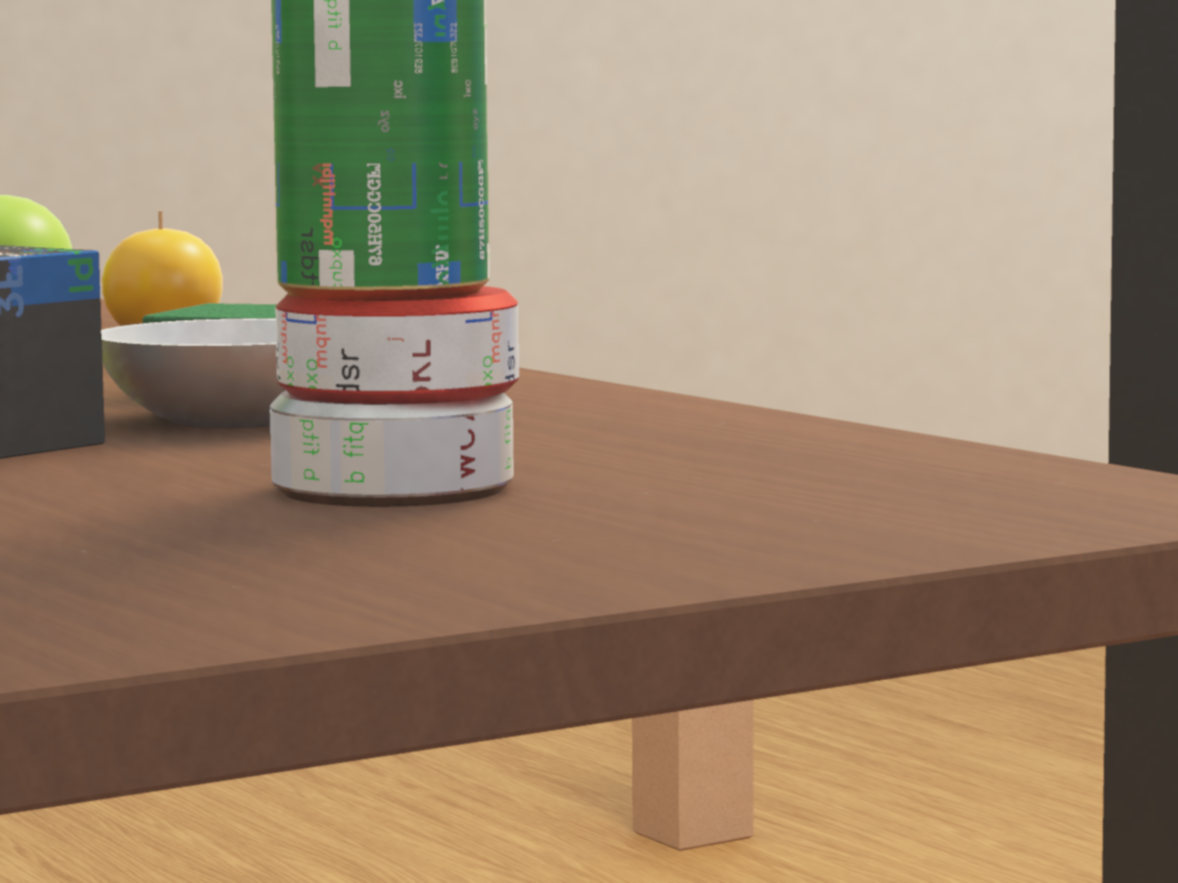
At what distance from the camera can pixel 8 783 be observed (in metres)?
0.699

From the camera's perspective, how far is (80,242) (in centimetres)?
510.0

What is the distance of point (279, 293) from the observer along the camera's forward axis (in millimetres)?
4993

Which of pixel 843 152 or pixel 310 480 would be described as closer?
pixel 310 480

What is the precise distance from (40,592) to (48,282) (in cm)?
31.5

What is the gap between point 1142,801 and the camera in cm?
211.6

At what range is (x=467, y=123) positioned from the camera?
0.985 metres

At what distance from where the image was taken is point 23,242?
1.604m

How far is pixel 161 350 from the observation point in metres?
1.168

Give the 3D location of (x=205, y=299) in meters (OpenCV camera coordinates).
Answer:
(-0.208, -0.077, 1.570)

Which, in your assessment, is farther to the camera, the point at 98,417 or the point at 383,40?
the point at 98,417

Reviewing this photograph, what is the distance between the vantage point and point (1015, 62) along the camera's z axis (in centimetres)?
454.8

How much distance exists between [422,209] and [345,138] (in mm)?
35

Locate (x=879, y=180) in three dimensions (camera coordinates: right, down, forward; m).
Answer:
(0.465, -0.420, 4.639)

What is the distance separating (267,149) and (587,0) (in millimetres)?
630

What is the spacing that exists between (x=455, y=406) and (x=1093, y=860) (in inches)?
92.84

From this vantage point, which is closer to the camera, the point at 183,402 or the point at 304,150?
the point at 304,150
